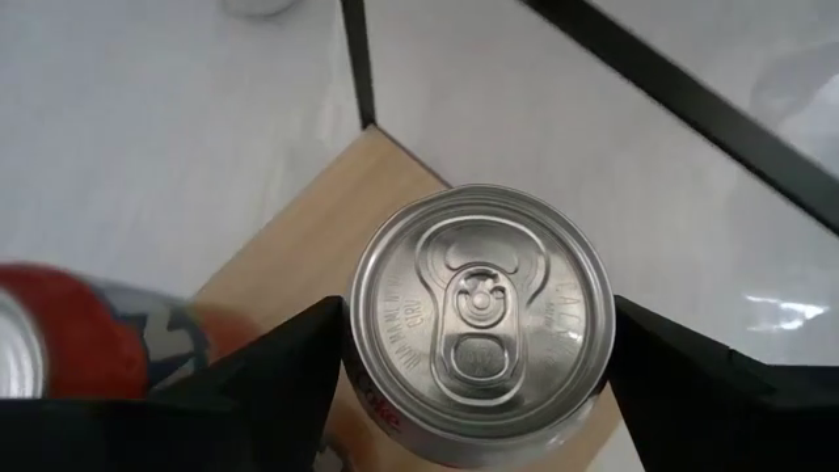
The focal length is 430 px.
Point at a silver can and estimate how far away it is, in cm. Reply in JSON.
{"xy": [481, 303], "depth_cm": 9.1}
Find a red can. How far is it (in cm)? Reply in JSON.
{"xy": [102, 340], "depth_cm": 9.6}
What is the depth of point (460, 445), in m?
0.084
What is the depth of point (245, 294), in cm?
20.2
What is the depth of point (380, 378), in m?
0.087
